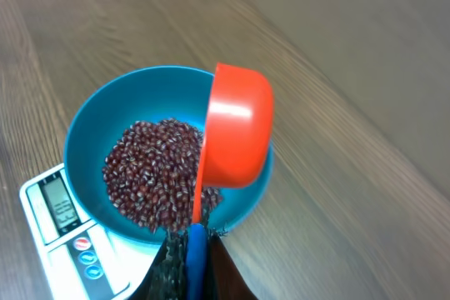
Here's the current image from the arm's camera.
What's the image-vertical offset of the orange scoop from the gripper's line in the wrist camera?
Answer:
3 centimetres up.
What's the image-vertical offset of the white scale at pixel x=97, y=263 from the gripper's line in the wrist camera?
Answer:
13 centimetres down.
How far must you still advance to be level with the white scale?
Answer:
11 centimetres.
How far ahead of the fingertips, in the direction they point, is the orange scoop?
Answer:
4 centimetres.
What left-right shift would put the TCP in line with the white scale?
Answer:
10 centimetres to the left.
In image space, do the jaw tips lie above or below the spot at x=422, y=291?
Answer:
Above.
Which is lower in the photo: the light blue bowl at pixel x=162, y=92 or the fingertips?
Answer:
The fingertips.
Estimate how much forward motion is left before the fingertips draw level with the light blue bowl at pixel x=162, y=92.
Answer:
21 centimetres.
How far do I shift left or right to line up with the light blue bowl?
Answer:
4 centimetres to the left.
